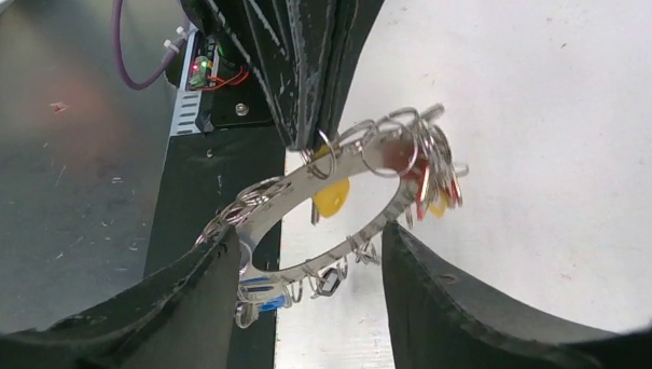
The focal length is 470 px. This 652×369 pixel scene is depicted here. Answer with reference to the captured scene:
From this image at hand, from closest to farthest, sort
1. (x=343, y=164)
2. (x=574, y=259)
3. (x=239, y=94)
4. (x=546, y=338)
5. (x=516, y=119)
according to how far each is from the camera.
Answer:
(x=546, y=338), (x=343, y=164), (x=574, y=259), (x=516, y=119), (x=239, y=94)

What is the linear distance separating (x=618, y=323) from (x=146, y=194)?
0.417 metres

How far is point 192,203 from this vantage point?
0.444 metres

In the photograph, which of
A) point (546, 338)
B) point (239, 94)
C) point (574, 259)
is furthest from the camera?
point (239, 94)

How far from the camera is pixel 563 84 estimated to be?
0.434 metres

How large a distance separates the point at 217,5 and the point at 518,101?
35.3 centimetres

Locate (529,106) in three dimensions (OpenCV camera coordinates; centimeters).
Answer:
(18.7, -7.2, 42.9)

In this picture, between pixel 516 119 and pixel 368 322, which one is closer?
pixel 368 322

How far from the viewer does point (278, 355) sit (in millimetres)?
369

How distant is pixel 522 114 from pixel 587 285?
0.158m

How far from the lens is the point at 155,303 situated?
83 mm

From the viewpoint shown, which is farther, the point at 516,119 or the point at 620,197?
the point at 516,119

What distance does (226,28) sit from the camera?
159mm

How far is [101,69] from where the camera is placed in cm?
54.6

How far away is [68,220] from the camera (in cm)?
45.9

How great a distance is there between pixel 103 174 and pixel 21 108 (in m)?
0.166

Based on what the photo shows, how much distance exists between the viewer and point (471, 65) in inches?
18.11

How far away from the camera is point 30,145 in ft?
1.682

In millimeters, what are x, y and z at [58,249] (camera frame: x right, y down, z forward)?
(-262, 64, 447)

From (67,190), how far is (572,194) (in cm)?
48.2

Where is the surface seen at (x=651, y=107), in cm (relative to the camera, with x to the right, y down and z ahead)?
(28.5, -6.8, 41.0)

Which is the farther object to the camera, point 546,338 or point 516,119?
point 516,119

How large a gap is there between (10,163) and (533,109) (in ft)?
1.802
